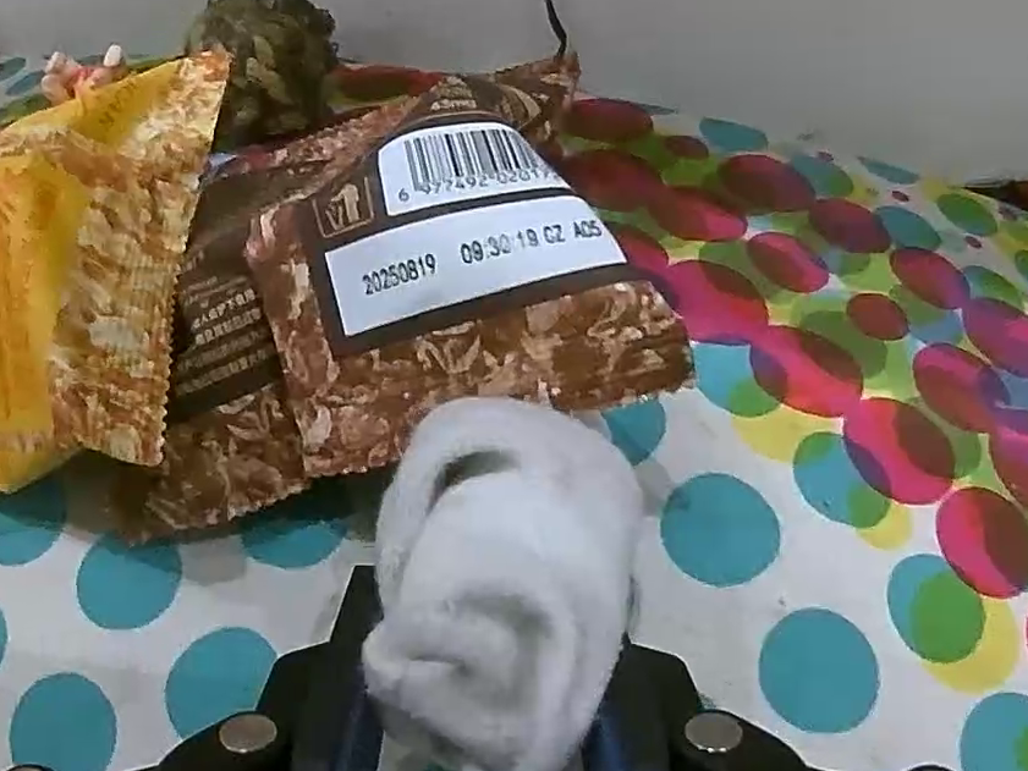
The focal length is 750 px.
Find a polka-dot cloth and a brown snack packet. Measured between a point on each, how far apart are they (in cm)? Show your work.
Polka-dot cloth: pixel (933, 486), depth ~ 14.6 cm
Brown snack packet: pixel (444, 266), depth ~ 12.0 cm
Offset in the image plane ~ 11.5 cm
Depth offset = 14.6 - 12.0 = 2.6 cm
Total distance = sqrt(offset in the image plane**2 + depth offset**2) = sqrt(11.5**2 + 2.6**2) = 11.8 cm
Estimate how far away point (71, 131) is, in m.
0.132
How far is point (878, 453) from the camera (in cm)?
15.2
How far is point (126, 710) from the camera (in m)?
0.120
